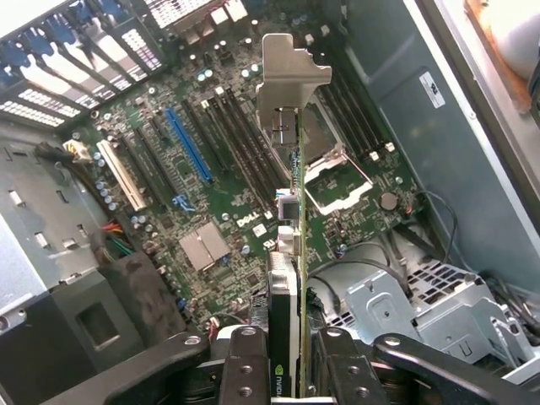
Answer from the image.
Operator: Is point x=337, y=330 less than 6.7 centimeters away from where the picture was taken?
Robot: No
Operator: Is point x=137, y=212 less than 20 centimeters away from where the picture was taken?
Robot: No
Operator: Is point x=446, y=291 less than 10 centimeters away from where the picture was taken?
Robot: No
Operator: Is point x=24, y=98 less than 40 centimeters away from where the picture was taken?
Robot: Yes
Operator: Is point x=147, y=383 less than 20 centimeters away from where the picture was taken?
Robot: Yes
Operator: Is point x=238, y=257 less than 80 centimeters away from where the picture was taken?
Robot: Yes
